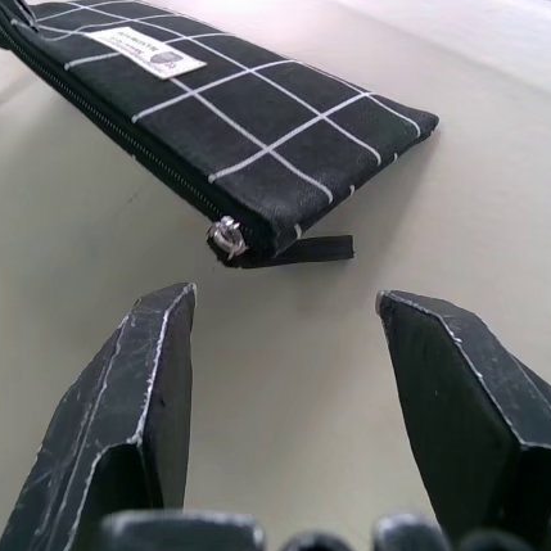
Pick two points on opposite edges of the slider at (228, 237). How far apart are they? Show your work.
Physical size ≈ 1.1 cm
Edge pixels: (215, 222), (241, 252)
Apparent size = √((241 − 215)² + (252 − 222)²) = 40 px
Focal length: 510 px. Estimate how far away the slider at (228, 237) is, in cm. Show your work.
Depth = focal length × physical size / apparent size = 510 × 1.1 / 40 = 14.0 cm
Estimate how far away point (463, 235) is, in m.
0.19
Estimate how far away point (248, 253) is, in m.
0.15
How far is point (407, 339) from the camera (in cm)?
8.6
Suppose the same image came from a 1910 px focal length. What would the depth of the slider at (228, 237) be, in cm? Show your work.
Depth = focal length × physical size / apparent size = 1910 × 1.1 / 40 = 52.5 cm
